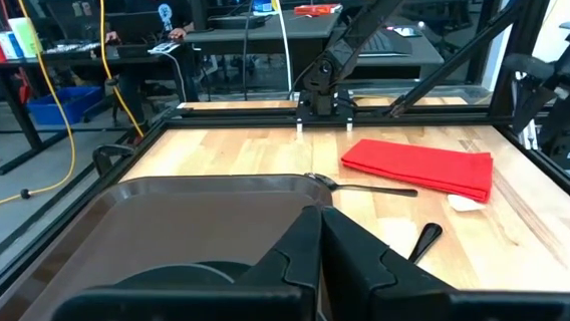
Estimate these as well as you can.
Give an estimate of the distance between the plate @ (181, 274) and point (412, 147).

47.5 centimeters

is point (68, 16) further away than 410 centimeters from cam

no

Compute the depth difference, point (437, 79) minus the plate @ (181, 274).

38.4 centimeters

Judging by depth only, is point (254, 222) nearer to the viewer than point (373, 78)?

yes

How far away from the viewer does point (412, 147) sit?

60.3 centimeters

